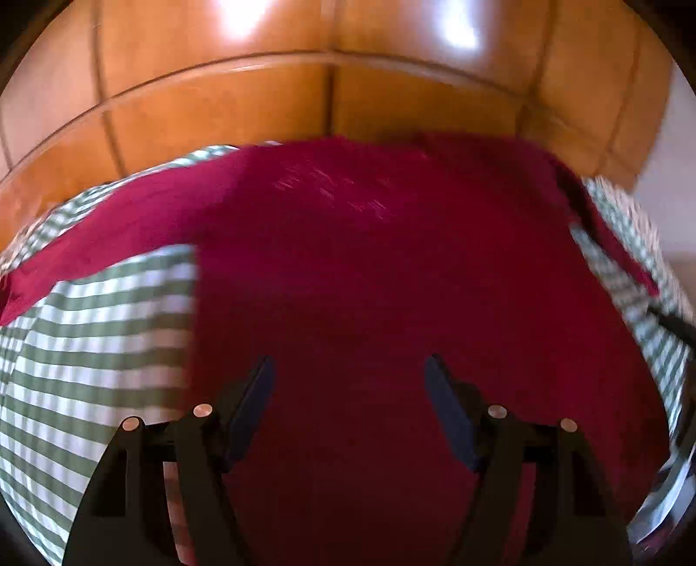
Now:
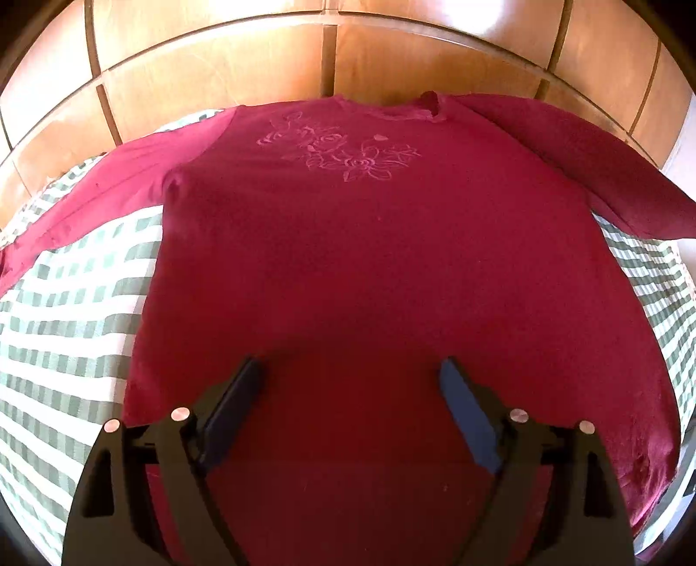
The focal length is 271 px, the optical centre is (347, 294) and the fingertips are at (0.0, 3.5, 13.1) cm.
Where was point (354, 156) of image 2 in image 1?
[363, 198]
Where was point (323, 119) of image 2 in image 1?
[331, 163]
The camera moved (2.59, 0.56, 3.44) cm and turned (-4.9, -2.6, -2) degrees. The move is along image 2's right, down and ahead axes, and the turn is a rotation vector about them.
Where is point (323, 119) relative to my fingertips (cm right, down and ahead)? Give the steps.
In image 1: (331, 163)
Lens distortion: too large to triangulate
Depth by eye ~ 24.1 cm
Right of the camera ~ -2.5 cm
Down from the camera ~ -18.5 cm
From the fingertips = (right, down, depth) - fingertips = (-2.5, -18.5, 24.1) - (0.0, 3.5, 13.1) = (-2.5, -22.0, 11.0) cm
Between the fingers? no
